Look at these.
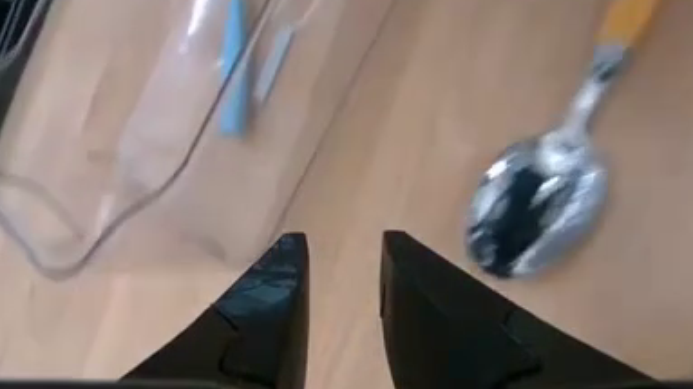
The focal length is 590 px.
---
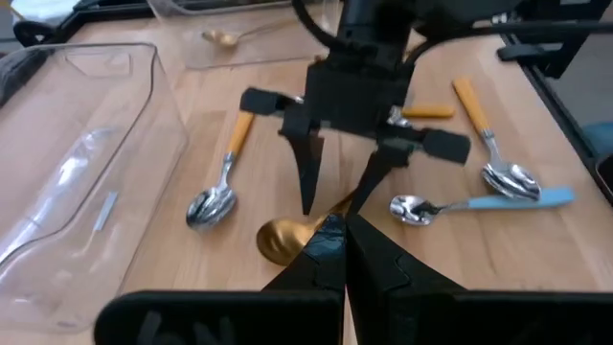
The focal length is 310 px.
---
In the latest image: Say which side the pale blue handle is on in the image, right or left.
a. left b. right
b

